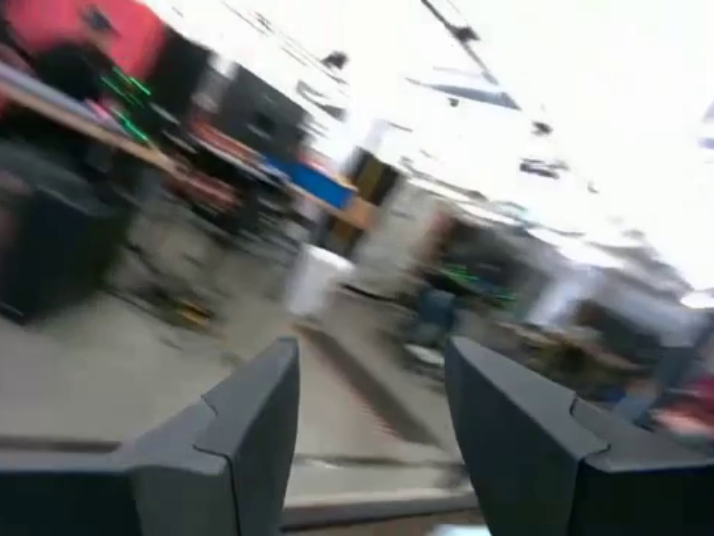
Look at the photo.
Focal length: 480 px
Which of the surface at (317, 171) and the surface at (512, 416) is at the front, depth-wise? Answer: The surface at (512, 416)
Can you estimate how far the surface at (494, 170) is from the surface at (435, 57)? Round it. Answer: 4 ft
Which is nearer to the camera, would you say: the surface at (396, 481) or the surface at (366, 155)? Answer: The surface at (396, 481)
